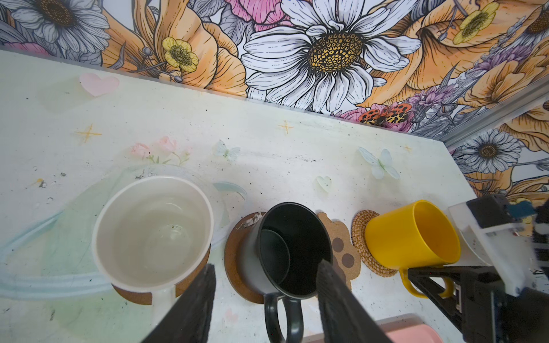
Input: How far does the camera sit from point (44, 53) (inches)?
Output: 13.0 in
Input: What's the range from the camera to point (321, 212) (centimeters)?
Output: 34.3 cm
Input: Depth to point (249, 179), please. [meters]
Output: 0.327 m
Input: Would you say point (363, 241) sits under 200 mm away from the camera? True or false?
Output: false
